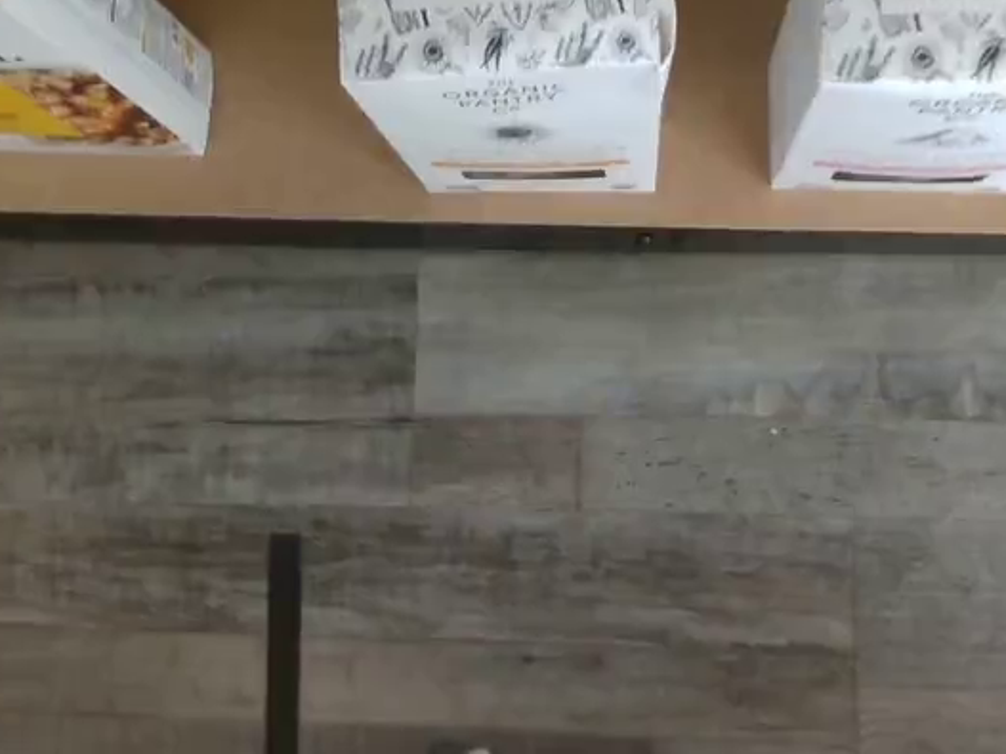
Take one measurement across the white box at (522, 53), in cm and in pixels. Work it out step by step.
Physical span ≈ 12.2 cm
Endpoints: (343, 58), (673, 49)
Span in the image = sqrt((673 - 343)^2 + (58 - 49)^2) = 330 px
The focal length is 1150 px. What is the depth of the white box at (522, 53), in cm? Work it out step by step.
Distance = focal length * physical span / span in the image = 1150 * 12.2 / 330 = 42.5 cm
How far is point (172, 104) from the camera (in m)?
0.566
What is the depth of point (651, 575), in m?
0.638
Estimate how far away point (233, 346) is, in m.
0.676
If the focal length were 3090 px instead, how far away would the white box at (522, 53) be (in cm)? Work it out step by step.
Distance = focal length * physical span / span in the image = 3090 * 12.2 / 330 = 114.2 cm
